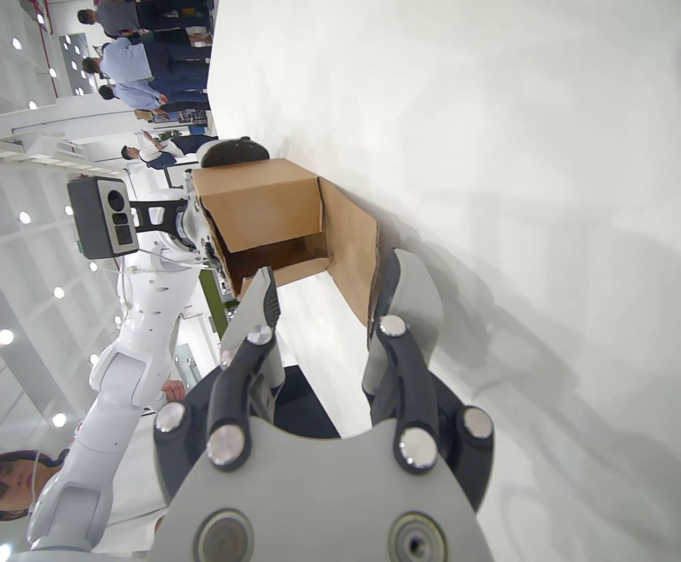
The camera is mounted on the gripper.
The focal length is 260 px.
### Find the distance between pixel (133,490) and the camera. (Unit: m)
About 0.625 m.

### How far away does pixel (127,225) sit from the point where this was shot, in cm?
About 21.4 cm.

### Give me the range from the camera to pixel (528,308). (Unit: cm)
About 7.6 cm.

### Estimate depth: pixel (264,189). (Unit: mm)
About 159 mm.

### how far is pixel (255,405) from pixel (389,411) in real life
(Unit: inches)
About 1.5 in.

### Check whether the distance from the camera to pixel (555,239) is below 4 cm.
No.

